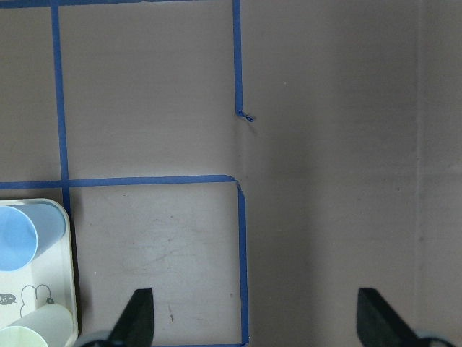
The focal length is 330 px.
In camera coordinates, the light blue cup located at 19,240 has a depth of 43.6 centimeters.
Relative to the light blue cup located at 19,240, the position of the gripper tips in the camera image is lower.
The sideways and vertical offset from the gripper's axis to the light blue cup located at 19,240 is 29.3 centimeters left and 5.9 centimeters down.
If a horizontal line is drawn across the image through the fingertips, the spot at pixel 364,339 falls below it.
